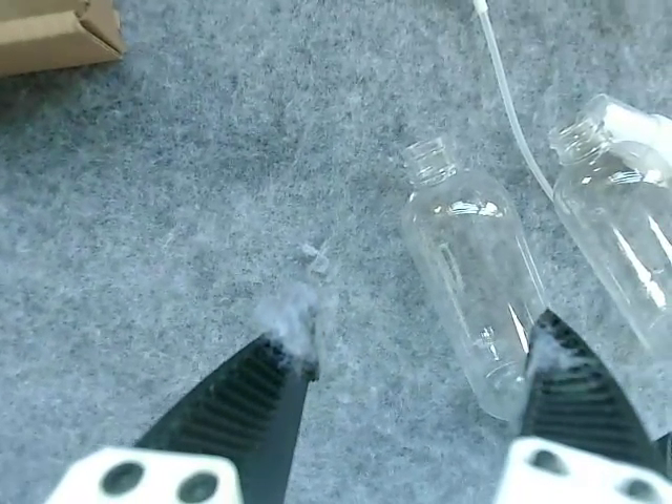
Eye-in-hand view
Prompt: Depth reading at point <113, 195>? A rough figure will do. Say it as you would aloud.
Response: One hundred seventy-seven millimetres.

Prompt: How far does the camera sit from point <383, 316>? A rough figure will do. Say it as you would aloud.
Response: Two hundred millimetres.

Prompt: What's the 3D distance point <114, 331> to point <353, 90>? A rough figure will do. Say it as you would aloud.
Response: One hundred thirty-one millimetres.

